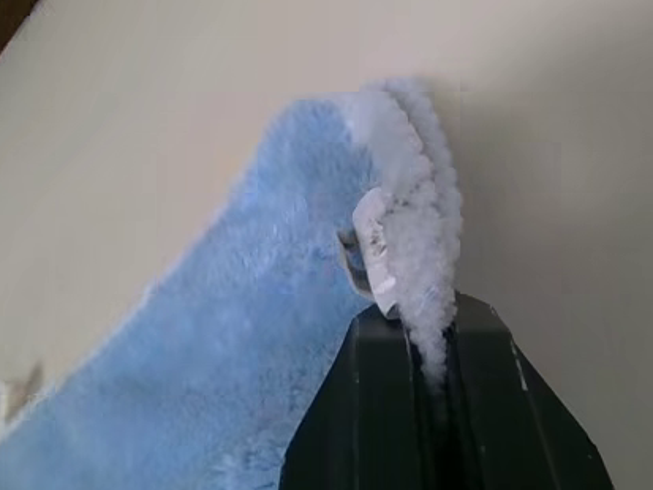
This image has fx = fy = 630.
* **front-most of pixel x=351, y=361, pixel x=18, y=416:** pixel x=351, y=361
* **front-most of pixel x=2, y=410, pixel x=380, y=315:** pixel x=380, y=315
* **viewer distance to pixel x=380, y=449 (cm):** 6
* **pixel x=309, y=446 depth estimate (cm):** 6
* **camera-to-pixel x=337, y=394 distance (cm):** 7
